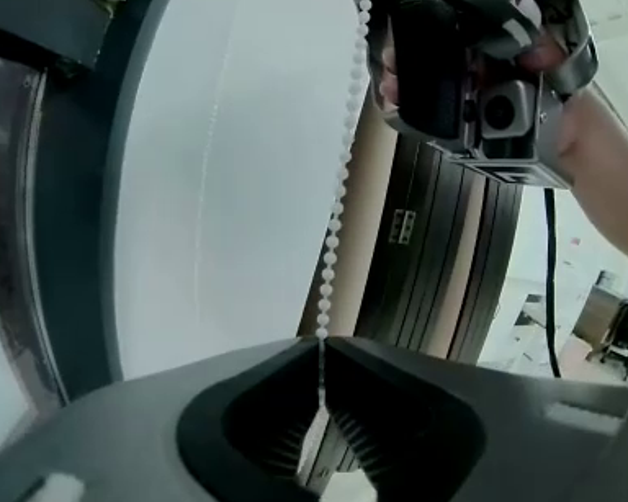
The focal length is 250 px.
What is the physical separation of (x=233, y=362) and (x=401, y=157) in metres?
0.32

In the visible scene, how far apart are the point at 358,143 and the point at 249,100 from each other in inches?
5.86

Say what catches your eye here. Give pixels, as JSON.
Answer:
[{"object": "chain", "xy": [342, 169]}]

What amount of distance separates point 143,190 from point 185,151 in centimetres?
6.7

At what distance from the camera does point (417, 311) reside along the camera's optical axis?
1.767 ft

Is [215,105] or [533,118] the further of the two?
[215,105]

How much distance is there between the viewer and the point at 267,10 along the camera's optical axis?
0.607 feet

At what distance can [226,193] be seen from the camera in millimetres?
247

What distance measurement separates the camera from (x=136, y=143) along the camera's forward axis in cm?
21.6

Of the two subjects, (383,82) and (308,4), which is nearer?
(383,82)

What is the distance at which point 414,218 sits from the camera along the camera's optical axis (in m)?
0.35

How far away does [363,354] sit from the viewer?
9.1 cm

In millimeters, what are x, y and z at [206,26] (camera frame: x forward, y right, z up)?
(184, -115, 231)

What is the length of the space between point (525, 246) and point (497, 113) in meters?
1.43

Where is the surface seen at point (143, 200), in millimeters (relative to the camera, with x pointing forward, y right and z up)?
(237, -189, 52)

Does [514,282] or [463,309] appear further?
[514,282]

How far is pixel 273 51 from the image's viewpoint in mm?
203

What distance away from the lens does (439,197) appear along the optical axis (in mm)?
452
